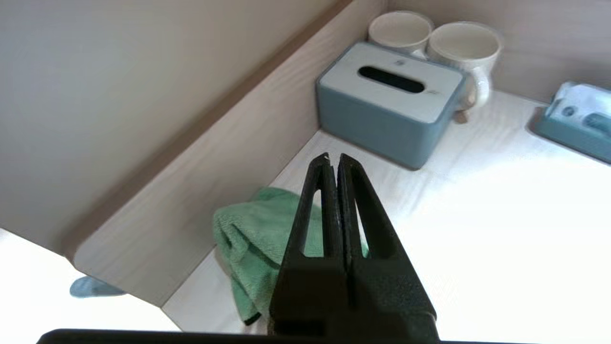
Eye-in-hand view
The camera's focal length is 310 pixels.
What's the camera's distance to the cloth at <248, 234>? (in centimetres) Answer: Close to 27.6 cm.
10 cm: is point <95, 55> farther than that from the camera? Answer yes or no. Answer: yes
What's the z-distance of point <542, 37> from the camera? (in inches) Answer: 15.7 in from the camera.
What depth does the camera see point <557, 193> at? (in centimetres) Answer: The depth is 37.5 cm.
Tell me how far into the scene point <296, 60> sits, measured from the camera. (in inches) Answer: It's roughly 13.7 in from the lens.
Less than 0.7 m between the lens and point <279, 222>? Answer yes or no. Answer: yes
